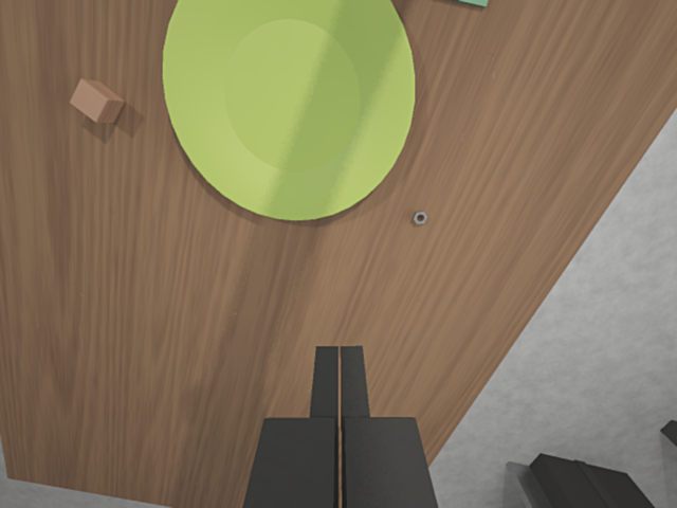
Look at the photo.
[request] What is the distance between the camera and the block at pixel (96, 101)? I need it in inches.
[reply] 10.6 in.
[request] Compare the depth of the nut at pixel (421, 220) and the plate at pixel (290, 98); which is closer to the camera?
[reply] The plate.
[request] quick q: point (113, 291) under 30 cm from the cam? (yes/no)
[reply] No.
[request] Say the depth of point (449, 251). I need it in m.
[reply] 0.354 m.
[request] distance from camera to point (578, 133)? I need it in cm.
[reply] 30.3 cm.
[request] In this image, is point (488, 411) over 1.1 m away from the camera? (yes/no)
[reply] Yes.
